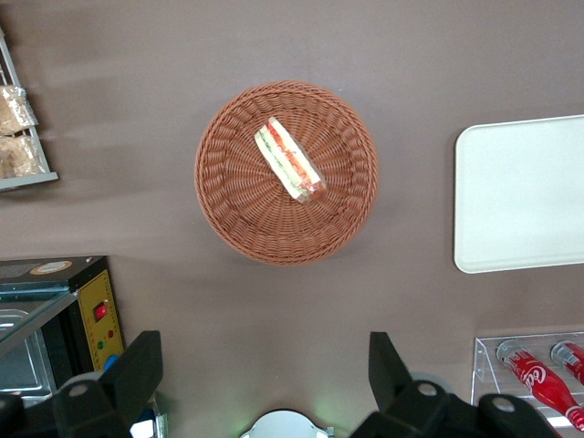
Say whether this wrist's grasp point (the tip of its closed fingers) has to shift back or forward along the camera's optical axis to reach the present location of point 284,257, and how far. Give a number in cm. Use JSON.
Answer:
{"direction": "forward", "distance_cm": 43.9}

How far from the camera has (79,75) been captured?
581 millimetres

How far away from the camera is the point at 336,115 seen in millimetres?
552

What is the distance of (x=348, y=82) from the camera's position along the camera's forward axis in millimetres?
579

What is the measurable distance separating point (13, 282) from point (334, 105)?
0.567 metres

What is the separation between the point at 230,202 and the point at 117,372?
513 mm

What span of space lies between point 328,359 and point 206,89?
0.554 m

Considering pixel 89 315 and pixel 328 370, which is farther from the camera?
pixel 328 370

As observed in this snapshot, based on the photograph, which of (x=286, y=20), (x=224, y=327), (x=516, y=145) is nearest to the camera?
(x=286, y=20)

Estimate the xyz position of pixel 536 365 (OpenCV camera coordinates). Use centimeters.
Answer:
(43.4, 25.4, 63.1)

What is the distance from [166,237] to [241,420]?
1.382ft

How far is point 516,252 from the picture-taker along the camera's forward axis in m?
0.647

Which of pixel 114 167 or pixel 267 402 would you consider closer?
pixel 114 167

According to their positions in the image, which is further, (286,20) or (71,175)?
(71,175)

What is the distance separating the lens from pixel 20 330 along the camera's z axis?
0.439m

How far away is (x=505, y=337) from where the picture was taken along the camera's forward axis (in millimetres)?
692

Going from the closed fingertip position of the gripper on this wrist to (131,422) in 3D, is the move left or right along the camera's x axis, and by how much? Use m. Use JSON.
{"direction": "left", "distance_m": 0.044}

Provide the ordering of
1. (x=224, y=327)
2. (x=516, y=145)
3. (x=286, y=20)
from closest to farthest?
(x=286, y=20) < (x=516, y=145) < (x=224, y=327)

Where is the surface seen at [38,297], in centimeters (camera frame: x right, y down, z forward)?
(-38.8, 11.1, 53.4)

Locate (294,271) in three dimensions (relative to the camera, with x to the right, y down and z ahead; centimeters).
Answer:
(0.0, 8.9, 66.2)

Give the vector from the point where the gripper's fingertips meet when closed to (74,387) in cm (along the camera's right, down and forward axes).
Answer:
(-5.3, -0.4, -5.9)

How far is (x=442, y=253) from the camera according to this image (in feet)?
2.132

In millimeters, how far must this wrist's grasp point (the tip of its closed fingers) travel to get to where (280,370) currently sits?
605

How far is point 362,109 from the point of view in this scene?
58.9 cm

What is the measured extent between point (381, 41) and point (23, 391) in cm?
82.8

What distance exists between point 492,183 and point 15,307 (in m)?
0.776

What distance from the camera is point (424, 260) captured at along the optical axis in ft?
2.145
